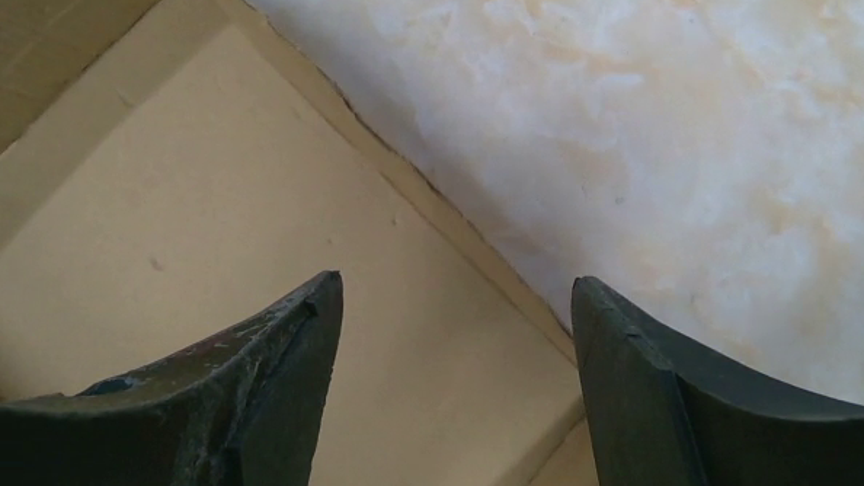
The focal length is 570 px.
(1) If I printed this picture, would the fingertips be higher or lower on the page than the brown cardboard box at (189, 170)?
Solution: The fingertips are lower in the picture.
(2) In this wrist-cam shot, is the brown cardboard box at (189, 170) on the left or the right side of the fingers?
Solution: I'd say left.
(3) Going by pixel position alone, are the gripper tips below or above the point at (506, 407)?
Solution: The gripper tips appear above the point at (506, 407) in the shot.
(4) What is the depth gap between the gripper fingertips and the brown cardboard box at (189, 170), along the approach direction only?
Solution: Around 8.1 centimeters to go.
